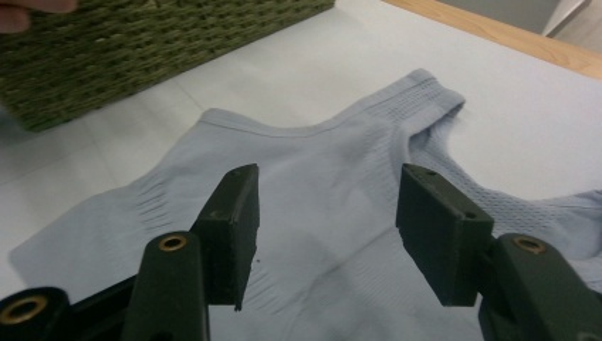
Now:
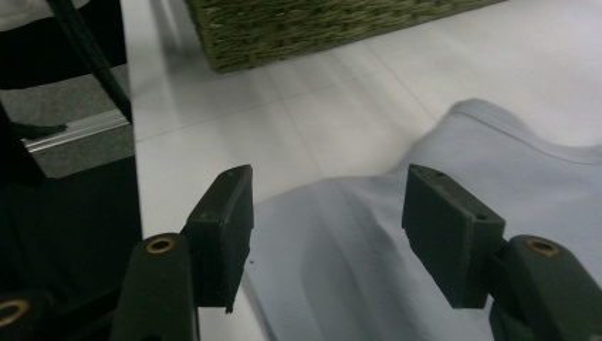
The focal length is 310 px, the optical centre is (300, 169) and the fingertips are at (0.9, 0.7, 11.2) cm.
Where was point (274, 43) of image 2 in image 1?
[80, 96]
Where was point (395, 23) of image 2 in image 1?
[195, 59]
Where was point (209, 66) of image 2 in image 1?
[21, 127]
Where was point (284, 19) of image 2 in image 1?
[81, 75]
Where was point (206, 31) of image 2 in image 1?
[1, 99]
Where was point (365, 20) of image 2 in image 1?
[164, 62]
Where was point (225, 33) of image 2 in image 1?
[22, 97]
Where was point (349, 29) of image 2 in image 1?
[153, 71]
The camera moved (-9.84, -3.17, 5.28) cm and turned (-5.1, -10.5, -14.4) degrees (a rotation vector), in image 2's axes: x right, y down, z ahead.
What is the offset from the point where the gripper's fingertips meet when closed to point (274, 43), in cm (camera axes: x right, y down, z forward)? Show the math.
Same point in image 1: (80, 96)
Lens distortion: small
With the camera's turn undone = (80, 96) rotated by (5.1, 10.5, 14.4) degrees = (176, 32)
Disparity in x = 176 - 274 = -98 px
Pixels from centre = 176 - 300 = -124 px
Depth = (focal length · move right - pixels from centre · move ahead) / disparity = (310 · (-9.84) - (-124) · 5.28) / (-98) = (-3050.4 - (-654.72)) / (-98) = -2395.68 / (-98) = 24.4 cm
Right of the camera ≈ -2.0 cm
Down from the camera ≈ -10.1 cm
Offset = (right, down, depth) - fingertips = (-2.0, -10.1, 24.4) - (0.9, 0.7, 11.2) = (-2.9, -10.8, 13.2) cm
Is that point where the fingertips would close? no
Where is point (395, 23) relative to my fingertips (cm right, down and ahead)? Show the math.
Same point in image 1: (195, 59)
Lens distortion: small
With the camera's turn undone = (195, 59) rotated by (5.1, 10.5, 14.4) degrees = (286, 16)
Disparity in x = 286 - 395 = -109 px
Pixels from centre = 286 - 300 = -14 px
Depth = (focal length · move right - pixels from centre · move ahead) / disparity = (310 · (-9.84) - (-14) · 5.28) / (-109) = (-3050.4 - (-73.92)) / (-109) = -2976.48 / (-109) = 27.3 cm
Right of the camera = (x - centre x) · depth / focal length = (395 - 300) · 27.3 / 310 = 8.4 cm
Down from the camera = (y - centre y) · depth / focal length = (23 - 169) · 27.3 / 310 = -12.9 cm
Offset = (right, down, depth) - fingertips = (8.4, -12.9, 27.3) - (0.9, 0.7, 11.2) = (7.5, -13.6, 16.1) cm
Is that point where the fingertips would close? no
